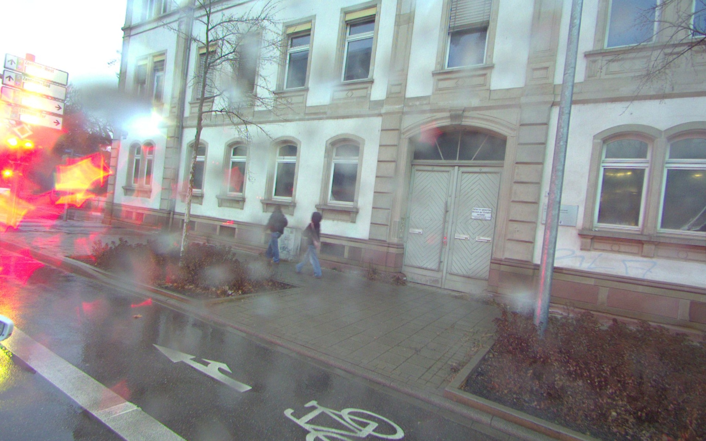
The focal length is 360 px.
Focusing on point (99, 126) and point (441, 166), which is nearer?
point (441, 166)

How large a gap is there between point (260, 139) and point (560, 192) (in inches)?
376

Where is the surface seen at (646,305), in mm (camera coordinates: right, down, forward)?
(5618, 1393, 6973)

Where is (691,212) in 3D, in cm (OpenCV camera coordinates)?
(639, -33, 689)

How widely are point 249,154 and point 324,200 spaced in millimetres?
3805

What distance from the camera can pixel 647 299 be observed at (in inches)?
275

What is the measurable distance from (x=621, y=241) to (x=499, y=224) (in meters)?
2.33

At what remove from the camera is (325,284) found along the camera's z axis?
8.31m

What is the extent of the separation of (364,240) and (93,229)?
39.4 ft

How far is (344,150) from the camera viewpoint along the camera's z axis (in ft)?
36.3

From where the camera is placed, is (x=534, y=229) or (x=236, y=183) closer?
(x=534, y=229)

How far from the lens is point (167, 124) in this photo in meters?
15.3

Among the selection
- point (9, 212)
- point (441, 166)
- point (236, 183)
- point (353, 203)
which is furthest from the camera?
point (9, 212)

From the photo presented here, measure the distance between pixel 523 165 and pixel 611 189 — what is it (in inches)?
70.0

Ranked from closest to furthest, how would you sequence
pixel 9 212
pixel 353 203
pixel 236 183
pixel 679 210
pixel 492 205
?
pixel 679 210
pixel 492 205
pixel 353 203
pixel 236 183
pixel 9 212

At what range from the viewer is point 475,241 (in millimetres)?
9200

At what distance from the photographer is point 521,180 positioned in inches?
323

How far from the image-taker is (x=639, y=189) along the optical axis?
7339 mm

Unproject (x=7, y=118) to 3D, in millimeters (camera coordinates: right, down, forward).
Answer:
(-12354, -3834, 12933)

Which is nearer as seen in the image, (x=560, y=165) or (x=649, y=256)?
(x=649, y=256)

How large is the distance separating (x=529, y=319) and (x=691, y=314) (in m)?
3.85

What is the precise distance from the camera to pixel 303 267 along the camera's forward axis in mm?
9390

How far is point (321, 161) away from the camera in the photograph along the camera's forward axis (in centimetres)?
1136
